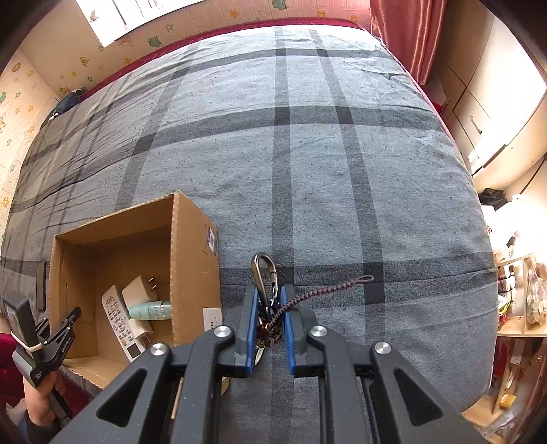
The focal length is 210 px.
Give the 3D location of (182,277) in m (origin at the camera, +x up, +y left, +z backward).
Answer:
(-0.035, 0.077, -0.171)

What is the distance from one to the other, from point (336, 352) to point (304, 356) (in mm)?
12

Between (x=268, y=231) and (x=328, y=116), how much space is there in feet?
0.800

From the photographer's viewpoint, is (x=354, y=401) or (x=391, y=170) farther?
(x=391, y=170)

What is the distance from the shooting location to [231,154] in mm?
331

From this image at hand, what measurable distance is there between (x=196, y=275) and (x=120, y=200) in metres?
0.292

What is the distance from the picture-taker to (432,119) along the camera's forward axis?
0.958ft

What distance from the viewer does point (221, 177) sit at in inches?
12.54

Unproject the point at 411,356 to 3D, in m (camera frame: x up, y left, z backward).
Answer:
(-0.157, -0.185, -0.198)

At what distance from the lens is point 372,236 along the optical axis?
10.13 inches

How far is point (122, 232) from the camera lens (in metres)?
0.230

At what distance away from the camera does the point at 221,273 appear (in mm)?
274

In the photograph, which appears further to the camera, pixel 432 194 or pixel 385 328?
pixel 432 194

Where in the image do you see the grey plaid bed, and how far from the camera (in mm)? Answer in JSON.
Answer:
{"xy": [308, 170], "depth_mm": 301}

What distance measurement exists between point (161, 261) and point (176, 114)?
1.111 feet

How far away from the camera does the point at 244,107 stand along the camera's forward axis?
36.2 centimetres

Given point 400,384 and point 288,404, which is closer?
point 400,384

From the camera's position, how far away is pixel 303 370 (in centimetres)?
6.3
